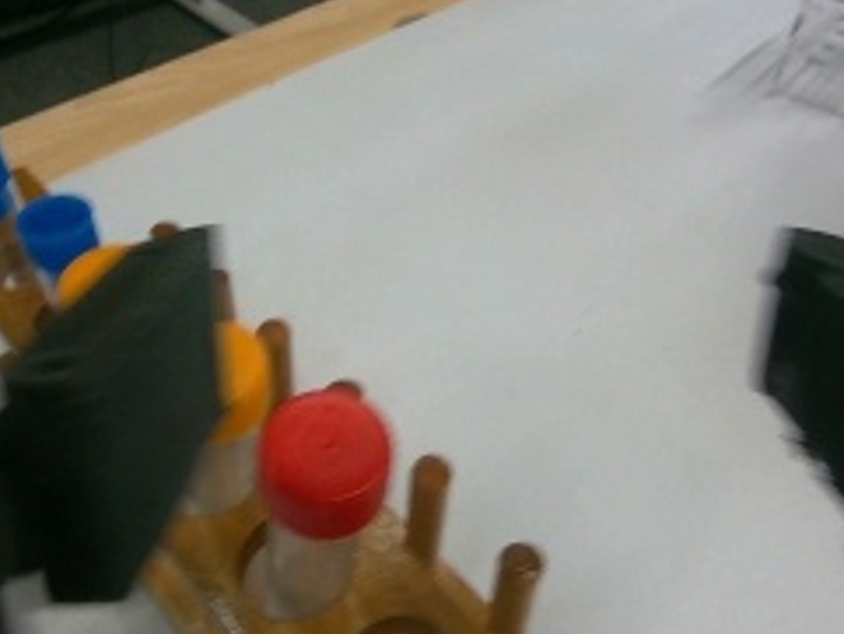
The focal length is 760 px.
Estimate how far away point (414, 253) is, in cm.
34.4
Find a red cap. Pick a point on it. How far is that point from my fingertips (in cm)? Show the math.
Where the fingertips would meet: at (488, 301), depth ≈ 11.4 cm
Red cap: at (323, 446), depth ≈ 11.7 cm
Ahead = object depth − fingertip depth = 11.7 − 11.4 = 0.3 cm
Right of the fingertips ≈ -2.5 cm
Down from the fingertips ≈ 2.3 cm
Distance = √(ahead² + right² + down²) = √(0.3² + (-2.5)² + 2.3²) = 3.4 cm
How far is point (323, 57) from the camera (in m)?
0.516
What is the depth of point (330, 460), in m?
0.116
